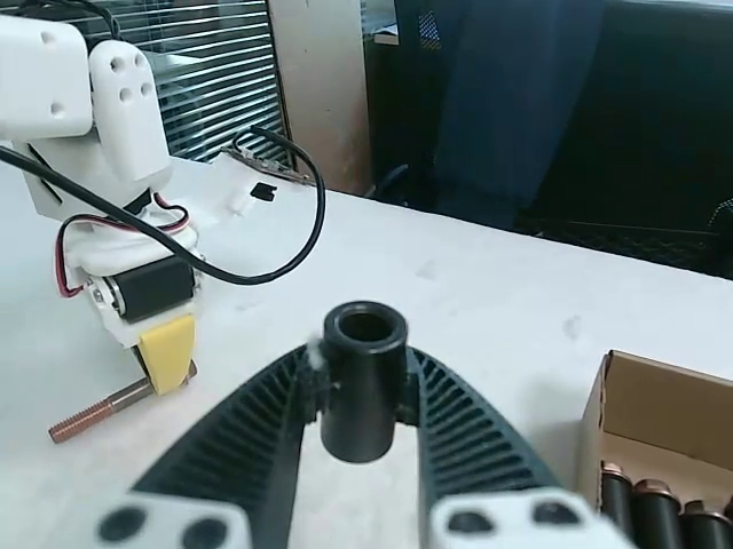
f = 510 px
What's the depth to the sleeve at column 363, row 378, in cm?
11.7 cm from the camera.
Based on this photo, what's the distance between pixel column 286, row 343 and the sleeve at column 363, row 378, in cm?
It's about 21.5 cm.
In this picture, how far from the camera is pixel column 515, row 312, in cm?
Looks like 36.1 cm.
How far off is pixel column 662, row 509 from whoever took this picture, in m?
The depth is 0.215 m.
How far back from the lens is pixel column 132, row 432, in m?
0.264 m or so.
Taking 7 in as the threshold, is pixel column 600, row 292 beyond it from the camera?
Yes.
